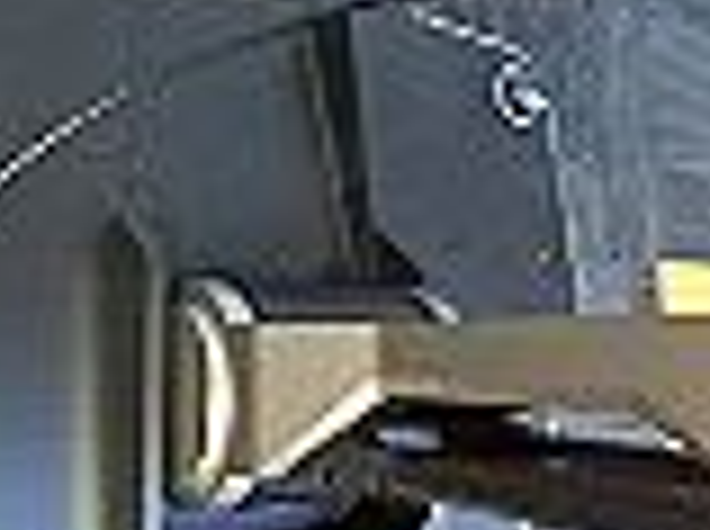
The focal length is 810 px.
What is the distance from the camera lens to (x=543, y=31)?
1.210 meters

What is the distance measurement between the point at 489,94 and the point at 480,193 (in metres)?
0.094

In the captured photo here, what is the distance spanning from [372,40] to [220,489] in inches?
15.28

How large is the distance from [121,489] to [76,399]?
5.8 cm

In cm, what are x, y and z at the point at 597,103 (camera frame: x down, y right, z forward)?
(-24.8, 36.6, 127.6)

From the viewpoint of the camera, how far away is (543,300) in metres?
0.744

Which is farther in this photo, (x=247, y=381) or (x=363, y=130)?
(x=363, y=130)

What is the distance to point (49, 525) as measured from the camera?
0.436 meters

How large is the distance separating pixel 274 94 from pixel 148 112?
0.110m

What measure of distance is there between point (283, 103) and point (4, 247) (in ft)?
0.875

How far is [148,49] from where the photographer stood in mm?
564

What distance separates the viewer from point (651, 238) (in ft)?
4.381

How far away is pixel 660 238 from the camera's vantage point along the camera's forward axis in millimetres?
1349

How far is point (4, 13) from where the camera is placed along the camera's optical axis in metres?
0.470

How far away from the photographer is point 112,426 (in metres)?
0.465

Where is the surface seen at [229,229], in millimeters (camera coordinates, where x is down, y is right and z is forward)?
(-27, -94, 590)

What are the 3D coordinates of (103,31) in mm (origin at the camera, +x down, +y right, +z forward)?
(-153, -165, 511)

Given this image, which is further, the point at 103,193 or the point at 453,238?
the point at 453,238

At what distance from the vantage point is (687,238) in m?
1.395

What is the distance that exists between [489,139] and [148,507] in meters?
0.442

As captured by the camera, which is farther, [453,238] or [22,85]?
[453,238]
